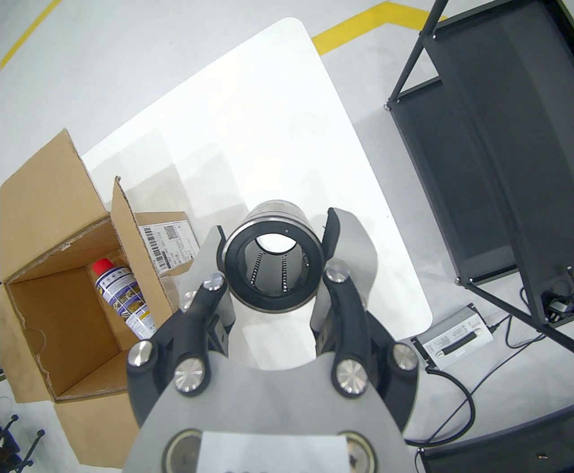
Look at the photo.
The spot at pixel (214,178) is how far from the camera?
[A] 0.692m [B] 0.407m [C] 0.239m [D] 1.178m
B

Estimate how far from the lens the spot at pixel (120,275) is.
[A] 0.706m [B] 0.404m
B

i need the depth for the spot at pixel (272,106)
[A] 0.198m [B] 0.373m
B

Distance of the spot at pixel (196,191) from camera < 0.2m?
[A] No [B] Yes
A

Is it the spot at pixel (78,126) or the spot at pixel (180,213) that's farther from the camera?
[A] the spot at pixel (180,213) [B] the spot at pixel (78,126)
B

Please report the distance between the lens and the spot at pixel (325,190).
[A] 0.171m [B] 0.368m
B

